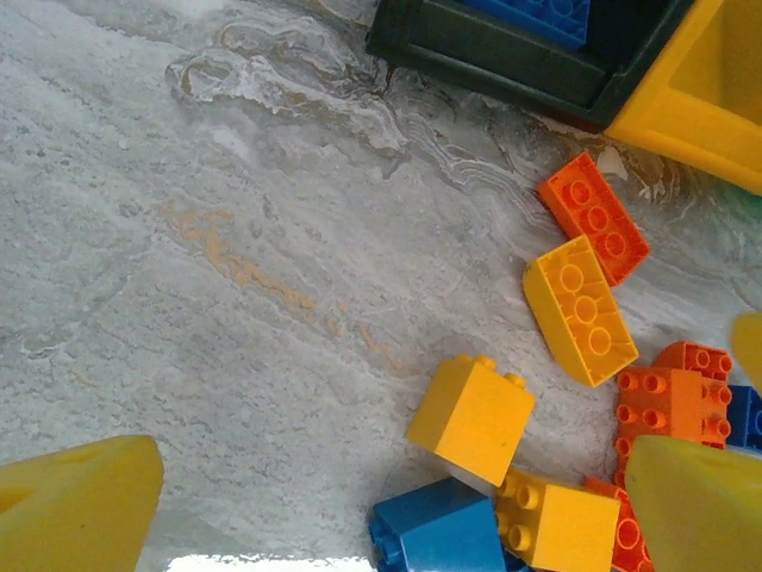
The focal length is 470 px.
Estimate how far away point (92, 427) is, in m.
0.165
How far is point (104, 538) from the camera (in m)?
0.077
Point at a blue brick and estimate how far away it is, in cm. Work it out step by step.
Pixel: (437, 527)
Edge pixels: (369, 524), (495, 524)
Apparent span = 495 - 369 = 126 px
Actual span ≈ 4.9 cm
Distance = focal length * actual span / apparent span = 470 * 4.9 / 126 = 18.3 cm
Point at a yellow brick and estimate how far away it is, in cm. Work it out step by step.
Pixel: (472, 416)
Edge pixels: (427, 389), (520, 435)
Apparent span = sqrt((520 - 427)^2 + (435 - 389)^2) = 104 px
Actual span ≈ 4.2 cm
Distance = focal length * actual span / apparent span = 470 * 4.2 / 104 = 19.0 cm
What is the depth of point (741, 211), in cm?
28.8
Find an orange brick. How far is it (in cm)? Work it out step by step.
Pixel: (578, 196)
Edge pixels: (561, 170), (631, 271)
Apparent span = sqrt((631 - 561)^2 + (271 - 170)^2) = 123 px
Actual span ≈ 6.4 cm
Distance = focal length * actual span / apparent span = 470 * 6.4 / 123 = 24.5 cm
